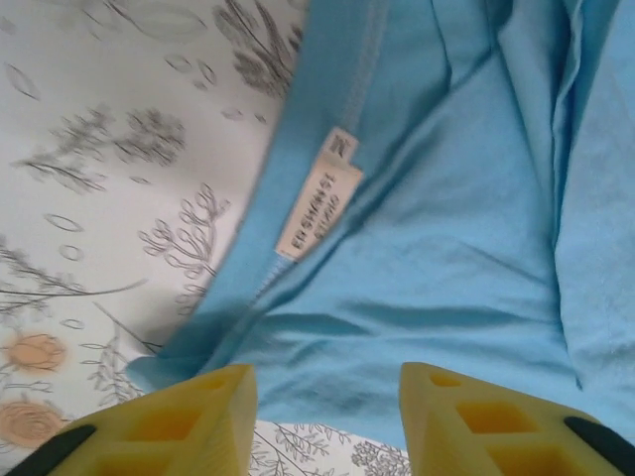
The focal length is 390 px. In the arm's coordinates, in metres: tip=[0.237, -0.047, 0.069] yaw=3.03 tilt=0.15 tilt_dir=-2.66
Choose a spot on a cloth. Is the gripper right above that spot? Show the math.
Cloth: pixel (477, 257)
Where the gripper would land: (306, 272)
Error right in the picture ≈ 0.068 m
Error up in the picture ≈ 0.003 m
Picture right, in the arm's axes = (cos(yaw), sin(yaw)) = (cos(3.03), sin(3.03)) = (-0.994, 0.111)
Picture up, in the arm's axes = (-sin(yaw), cos(yaw)) = (-0.111, -0.994)
Move = error right × picture right + error up × picture up = 0.068 × (-0.994, 0.111) + 0.003 × (-0.111, -0.994) = (-0.068, 0.005) m
Goal = tip + move = (0.237, -0.047) + (-0.068, 0.005) = (0.169, -0.042) m
Length of the move = √((-0.068)² + 0.005²) = 0.068 m
Lined up (within 0.02 m)? 0.068 ≥ 0.02, so no
